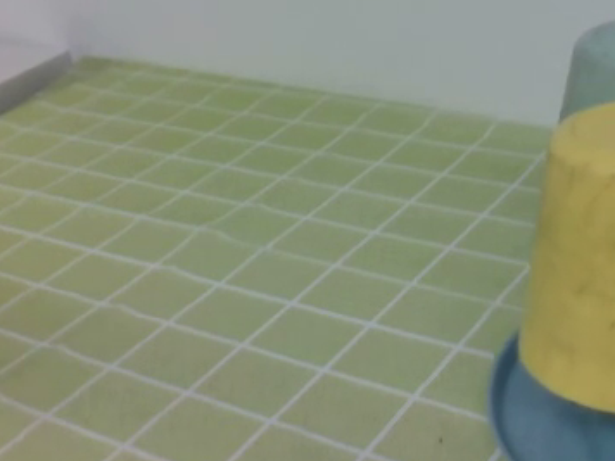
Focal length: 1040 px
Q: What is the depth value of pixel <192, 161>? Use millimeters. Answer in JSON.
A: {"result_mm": 732}
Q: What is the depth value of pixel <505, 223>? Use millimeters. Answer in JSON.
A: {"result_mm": 587}
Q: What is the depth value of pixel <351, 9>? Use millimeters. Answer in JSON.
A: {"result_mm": 758}
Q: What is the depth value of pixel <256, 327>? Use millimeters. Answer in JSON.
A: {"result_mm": 529}
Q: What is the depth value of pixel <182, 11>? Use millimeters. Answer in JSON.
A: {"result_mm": 868}
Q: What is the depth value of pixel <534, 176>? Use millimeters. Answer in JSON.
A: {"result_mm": 633}
